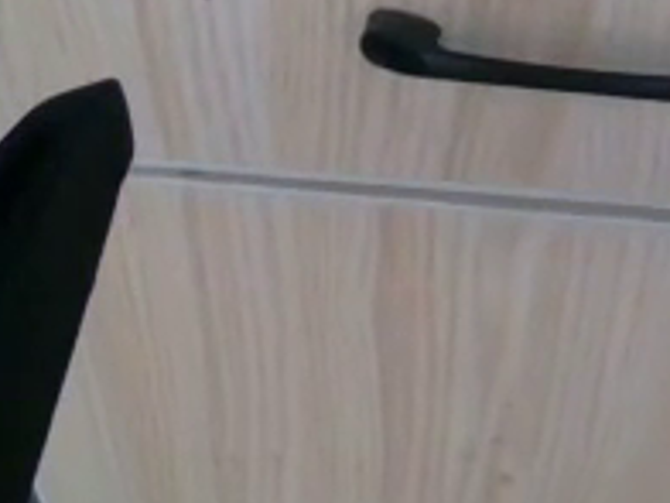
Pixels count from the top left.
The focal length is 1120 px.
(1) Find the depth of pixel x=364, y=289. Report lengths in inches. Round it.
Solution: 16 inches or so.
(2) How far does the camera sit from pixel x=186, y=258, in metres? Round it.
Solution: It's roughly 0.40 metres from the lens.
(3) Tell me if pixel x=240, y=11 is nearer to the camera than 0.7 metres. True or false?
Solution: True
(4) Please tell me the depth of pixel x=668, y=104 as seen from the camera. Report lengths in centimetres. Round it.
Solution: Depth: 31 centimetres.
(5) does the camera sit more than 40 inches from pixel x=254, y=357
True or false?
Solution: False
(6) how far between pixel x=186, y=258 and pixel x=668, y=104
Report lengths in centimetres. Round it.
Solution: 17 centimetres or so.
